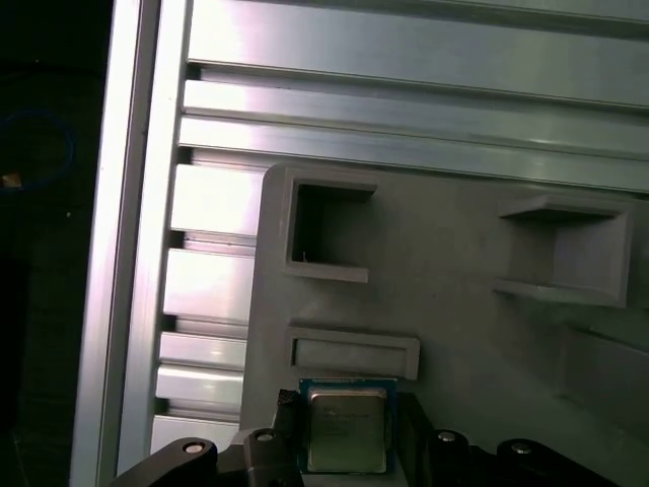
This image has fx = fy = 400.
- How far away does the surface at (585, 19) sit from the point where this was shot? Use cm. Digits only.
= 19
- distance from camera to the cpu? Use cm. Digits only.
= 15
- Compute the depth of the surface at (27, 288) in camera coordinates. Use cm. Digits only.
= 104
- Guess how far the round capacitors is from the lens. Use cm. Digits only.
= can't see any round capacitors
